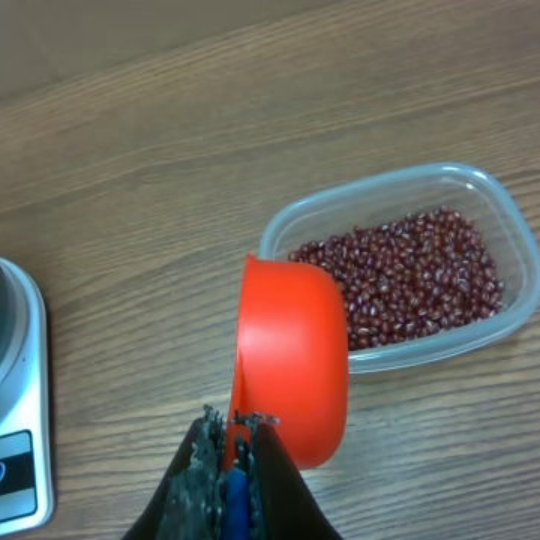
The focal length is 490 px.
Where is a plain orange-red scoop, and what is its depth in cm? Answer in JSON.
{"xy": [291, 317], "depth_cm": 11.7}
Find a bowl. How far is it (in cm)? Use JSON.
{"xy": [372, 201], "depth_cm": 32.4}
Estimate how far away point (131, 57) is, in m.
0.52
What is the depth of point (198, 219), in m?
0.42
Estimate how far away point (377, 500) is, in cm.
30.2
